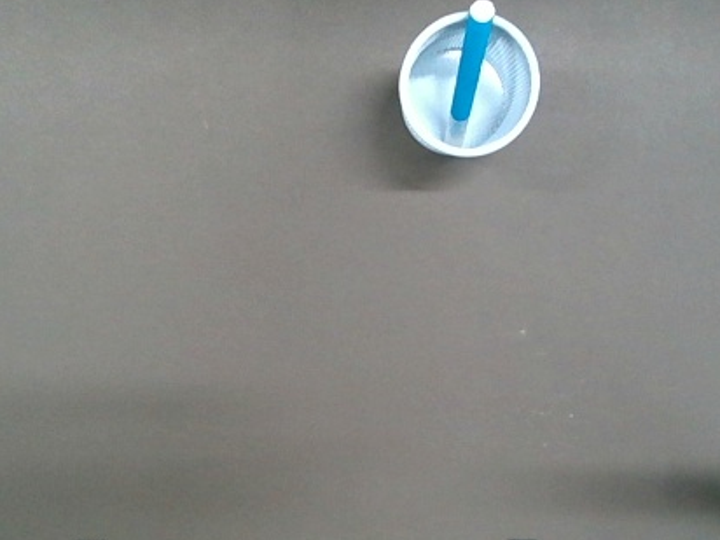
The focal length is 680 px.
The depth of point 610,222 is 56 cm.
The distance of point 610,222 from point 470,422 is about 20 cm.
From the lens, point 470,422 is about 58 cm away.
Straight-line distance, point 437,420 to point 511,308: 11 cm.
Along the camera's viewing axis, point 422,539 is 59 cm out.
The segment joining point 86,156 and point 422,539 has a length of 44 cm.
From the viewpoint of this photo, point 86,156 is 55 cm away.
